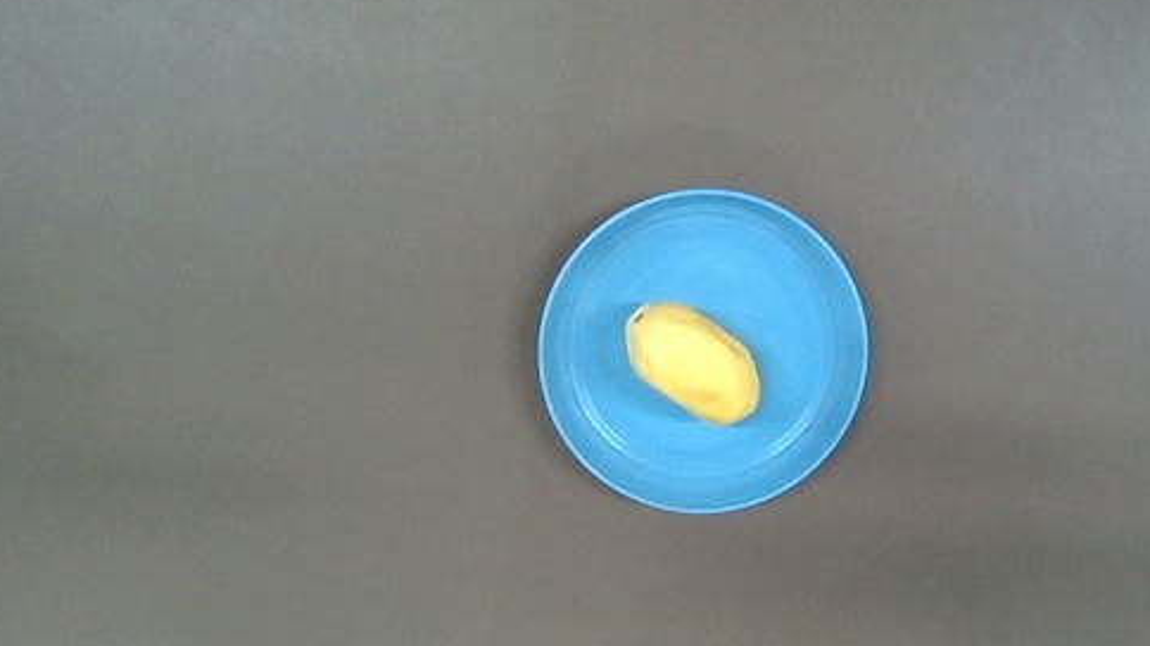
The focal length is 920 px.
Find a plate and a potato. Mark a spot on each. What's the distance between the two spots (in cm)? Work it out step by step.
Plate: at (787, 288), depth ≈ 56.1 cm
Potato: at (694, 359), depth ≈ 51.6 cm
Gap in the image plane ≈ 7.1 cm
Depth gap = 56.1 - 51.6 = 4.5 cm
Total distance = √(gap in the image plane² + depth gap²) = √(7.1² + 4.5²) = 8.4 cm
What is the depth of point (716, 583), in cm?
61.1
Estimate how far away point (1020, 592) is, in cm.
62.5
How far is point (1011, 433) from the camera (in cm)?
60.1
